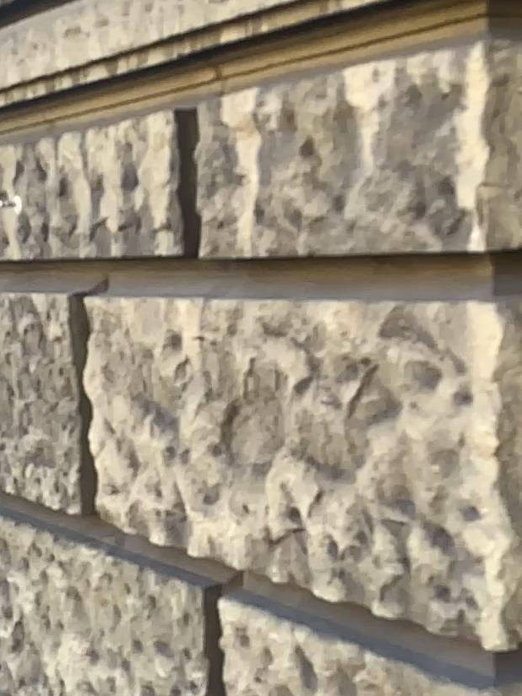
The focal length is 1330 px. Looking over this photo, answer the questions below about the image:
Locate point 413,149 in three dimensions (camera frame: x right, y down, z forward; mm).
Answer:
(195, -254, 1784)

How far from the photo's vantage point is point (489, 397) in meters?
1.74

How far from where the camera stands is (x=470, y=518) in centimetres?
177

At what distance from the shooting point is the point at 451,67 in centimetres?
178

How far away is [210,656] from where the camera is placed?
2.29 metres

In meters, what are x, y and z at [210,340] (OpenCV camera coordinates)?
(-0.08, -0.01, 2.22)

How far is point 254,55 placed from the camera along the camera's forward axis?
85.2 inches

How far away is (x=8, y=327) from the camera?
2859 mm

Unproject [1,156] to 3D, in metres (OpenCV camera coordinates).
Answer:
(-0.55, -0.41, 2.83)

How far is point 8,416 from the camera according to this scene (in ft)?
9.54

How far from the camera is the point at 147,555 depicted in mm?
2462

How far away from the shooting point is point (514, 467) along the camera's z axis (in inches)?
68.6

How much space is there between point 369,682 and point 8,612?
4.31 ft
